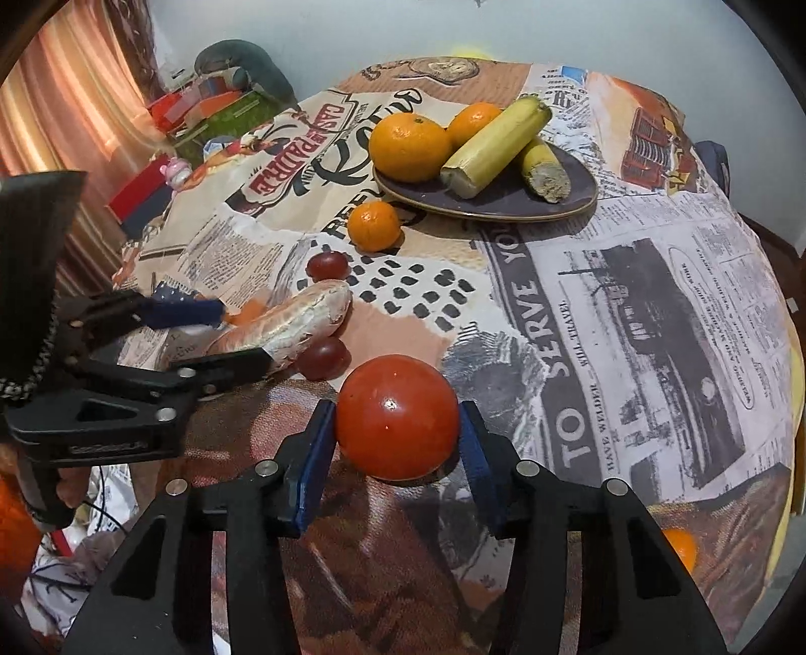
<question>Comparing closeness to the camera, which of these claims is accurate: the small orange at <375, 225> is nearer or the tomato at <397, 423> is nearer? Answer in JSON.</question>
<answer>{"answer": "the tomato is nearer"}</answer>
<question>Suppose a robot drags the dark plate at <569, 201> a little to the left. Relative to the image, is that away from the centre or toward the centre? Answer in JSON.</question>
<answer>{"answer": "toward the centre"}</answer>
